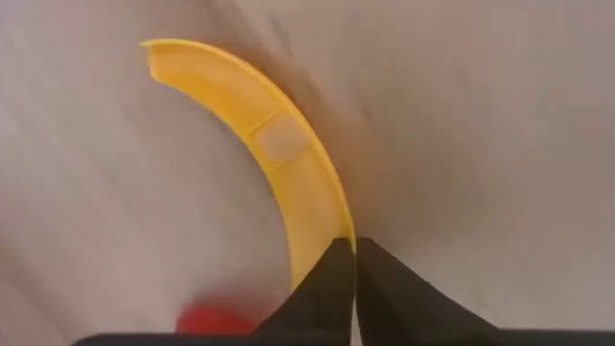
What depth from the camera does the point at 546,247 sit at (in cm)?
9.7

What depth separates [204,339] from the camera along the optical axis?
0.113ft

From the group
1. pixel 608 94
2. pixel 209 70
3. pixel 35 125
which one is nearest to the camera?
pixel 608 94

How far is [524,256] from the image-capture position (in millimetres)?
99

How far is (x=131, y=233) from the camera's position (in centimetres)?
13.1

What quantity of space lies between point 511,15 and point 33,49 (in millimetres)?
135

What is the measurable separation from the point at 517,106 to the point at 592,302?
5.9 cm

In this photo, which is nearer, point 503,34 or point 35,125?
point 503,34

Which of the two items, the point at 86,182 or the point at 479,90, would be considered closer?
the point at 479,90

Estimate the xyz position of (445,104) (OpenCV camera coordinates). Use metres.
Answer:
(0.034, -0.017, 0.093)

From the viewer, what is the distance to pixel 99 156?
0.409 ft

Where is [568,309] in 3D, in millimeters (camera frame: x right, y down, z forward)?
(73, 38, 101)

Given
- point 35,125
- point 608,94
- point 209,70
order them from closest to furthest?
point 608,94 < point 209,70 < point 35,125

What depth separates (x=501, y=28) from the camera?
8.5 cm

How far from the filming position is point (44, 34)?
116 mm

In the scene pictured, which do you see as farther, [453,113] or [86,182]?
[86,182]

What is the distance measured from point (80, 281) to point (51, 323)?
3.2cm

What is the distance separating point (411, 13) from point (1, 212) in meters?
0.16

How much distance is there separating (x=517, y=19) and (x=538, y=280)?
0.224 ft

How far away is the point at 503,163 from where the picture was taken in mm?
94

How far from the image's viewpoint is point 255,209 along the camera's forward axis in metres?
0.12

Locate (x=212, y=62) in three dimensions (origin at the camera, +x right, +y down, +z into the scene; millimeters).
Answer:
(-26, -30, 104)
